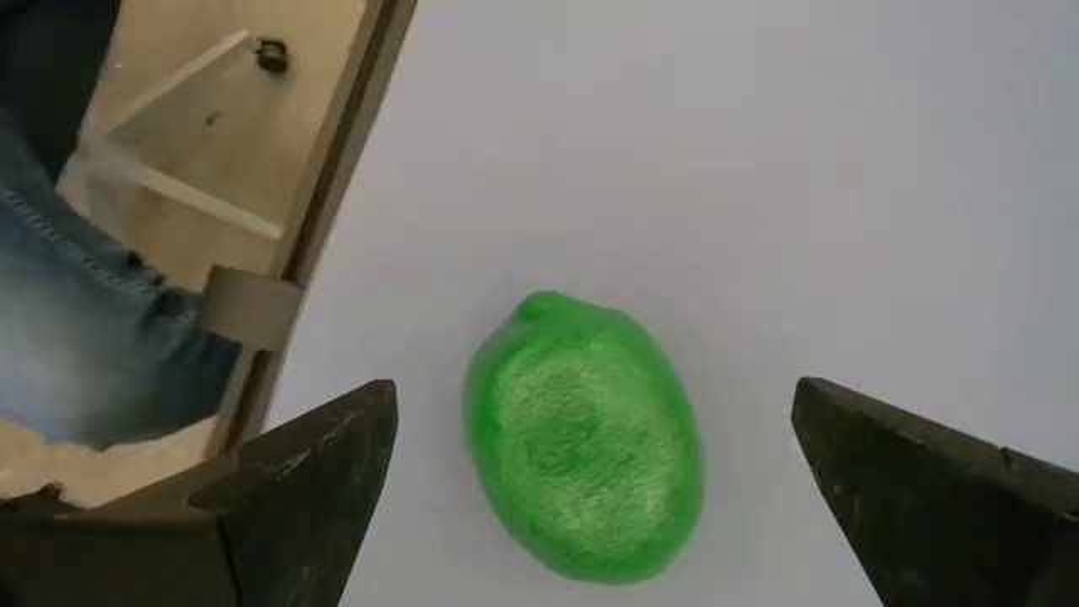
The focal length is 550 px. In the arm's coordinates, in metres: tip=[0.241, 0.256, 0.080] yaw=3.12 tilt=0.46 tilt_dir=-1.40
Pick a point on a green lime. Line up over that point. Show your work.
Green lime: pixel (580, 440)
Where the gripper would land: (593, 388)
Error right in the image: about -0.004 m
Error up in the image: about -0.014 m
Image right, in the arm's axes = (cos(yaw), sin(yaw)) = (cos(3.12), sin(3.12)) = (-1.000, 0.022)
Image up, in the arm's axes = (-sin(yaw), cos(yaw)) = (-0.022, -1.000)
Move = error right * image right + error up * image up = -0.004 * (-1.000, 0.022) + (-0.014) * (-0.022, -1.000) = (0.004, 0.014) m
New position = tip + move = (0.241, 0.256) + (0.004, 0.014) = (0.245, 0.270) m
Distance to move = sqrt(0.004^2 + 0.014^2) = 0.015 m
Lined up before moving (within 0.02 m)? 0.015 < 0.02, so yes
